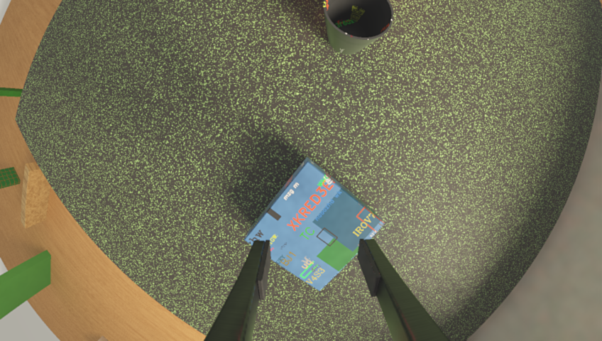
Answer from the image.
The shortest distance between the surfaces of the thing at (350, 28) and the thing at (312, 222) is 8.9 centimeters.
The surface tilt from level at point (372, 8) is 82°.
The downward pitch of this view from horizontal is 81°.
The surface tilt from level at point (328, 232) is 0°.
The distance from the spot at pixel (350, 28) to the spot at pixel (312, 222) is 16.2 centimeters.
